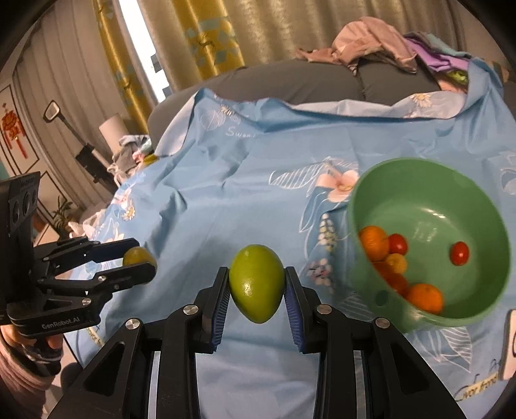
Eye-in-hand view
(1) what's the real distance the green fruit at (257,275) to the green bowl at (421,199)
[cm] Just the number.
Solution: 24.2
(2) From where this photo was taken, how far away is the green bowl at (421,199) in cm? Just the number.
Solution: 19.3
(3) Tell me if the green fruit at (257,275) would slide into a 1.5 cm opening without touching the sides. True or false?
Solution: False
(4) What is the distance between the camera and the orange at (373,238) in cm? Just the number.
Solution: 18.1
